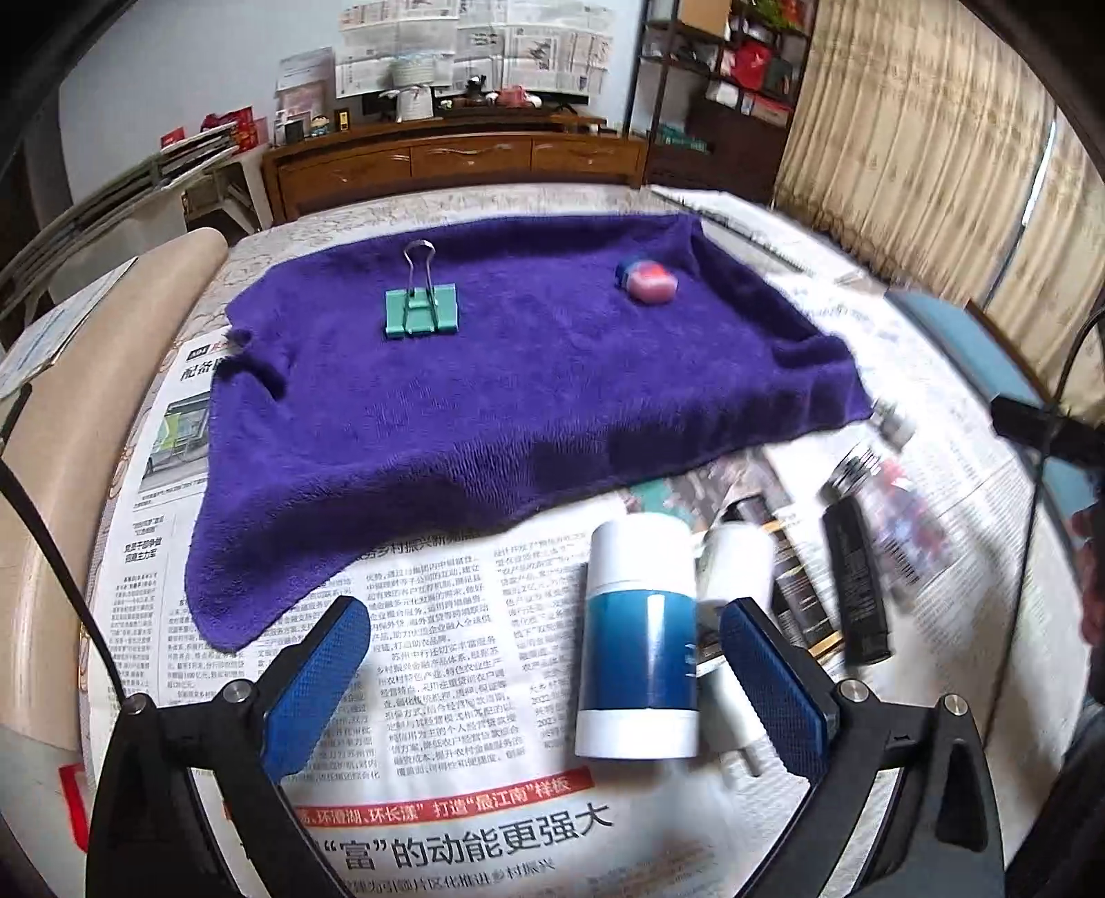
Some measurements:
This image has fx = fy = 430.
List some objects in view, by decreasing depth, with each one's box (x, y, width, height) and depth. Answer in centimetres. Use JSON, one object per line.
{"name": "dark wooden shelf", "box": [650, 142, 63, 27], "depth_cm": 173.5}
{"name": "wooden cabinet", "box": [263, 113, 383, 110], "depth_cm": 128.6}
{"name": "newspaper", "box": [648, 185, 218, 99], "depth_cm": 41.9}
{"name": "pink and blue eraser", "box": [615, 259, 63, 46], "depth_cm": 25.2}
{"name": "purple towel", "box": [185, 216, 686, 433], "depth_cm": 22.2}
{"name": "green binder clip", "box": [385, 240, 73, 99], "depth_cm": 22.0}
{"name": "black tube", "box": [822, 495, 70, 171], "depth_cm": 13.1}

